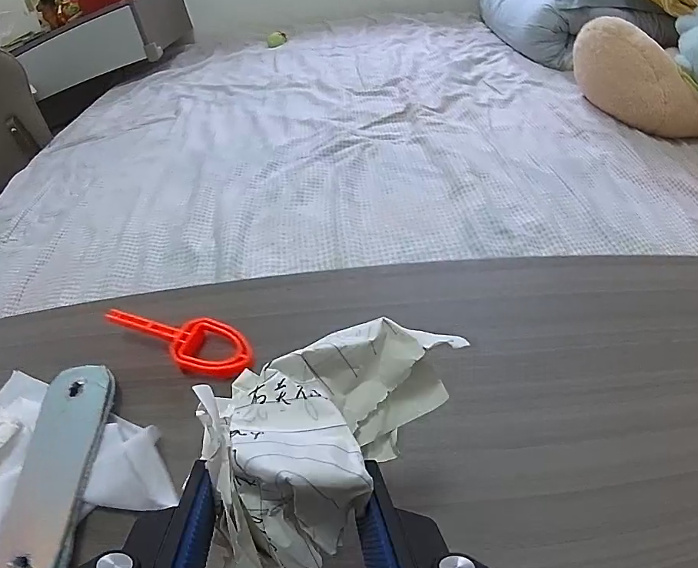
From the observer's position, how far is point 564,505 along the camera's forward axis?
167 mm

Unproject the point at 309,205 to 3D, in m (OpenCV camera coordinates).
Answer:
(-0.044, -0.091, 0.539)

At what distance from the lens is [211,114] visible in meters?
0.861

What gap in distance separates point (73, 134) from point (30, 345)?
926 mm

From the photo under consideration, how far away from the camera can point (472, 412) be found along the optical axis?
0.207 m

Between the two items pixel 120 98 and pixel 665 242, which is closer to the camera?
pixel 665 242

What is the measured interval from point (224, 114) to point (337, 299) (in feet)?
2.282

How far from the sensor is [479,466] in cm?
18.7

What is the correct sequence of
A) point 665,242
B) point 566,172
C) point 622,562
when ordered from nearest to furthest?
point 622,562 < point 665,242 < point 566,172

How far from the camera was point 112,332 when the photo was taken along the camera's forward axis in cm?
28.1

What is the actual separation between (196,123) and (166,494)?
78.9cm

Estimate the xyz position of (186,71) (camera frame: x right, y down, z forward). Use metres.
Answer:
(-0.435, -0.628, 1.205)

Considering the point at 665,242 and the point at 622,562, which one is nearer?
the point at 622,562

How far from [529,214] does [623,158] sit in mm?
252

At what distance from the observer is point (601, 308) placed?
0.807 ft

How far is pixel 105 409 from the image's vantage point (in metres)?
0.219

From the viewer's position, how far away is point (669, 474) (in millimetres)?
168

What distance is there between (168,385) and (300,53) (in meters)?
1.111

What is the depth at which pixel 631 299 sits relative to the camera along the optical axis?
0.816 ft

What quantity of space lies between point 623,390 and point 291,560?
188 mm

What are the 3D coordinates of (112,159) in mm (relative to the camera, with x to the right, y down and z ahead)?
(-427, -249, 785)

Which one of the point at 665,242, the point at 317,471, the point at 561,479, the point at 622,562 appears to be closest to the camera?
the point at 317,471

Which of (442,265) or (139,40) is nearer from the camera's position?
(442,265)
